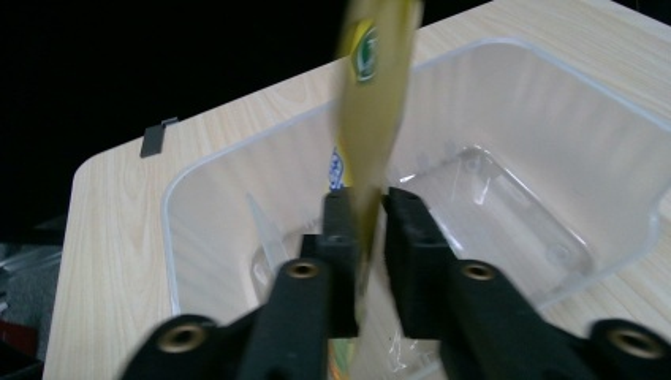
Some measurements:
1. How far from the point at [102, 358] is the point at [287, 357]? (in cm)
25.5 cm
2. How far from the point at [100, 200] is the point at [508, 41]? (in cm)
36.7 cm
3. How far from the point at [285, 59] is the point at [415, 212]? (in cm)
80.2 cm
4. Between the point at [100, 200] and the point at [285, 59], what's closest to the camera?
the point at [100, 200]
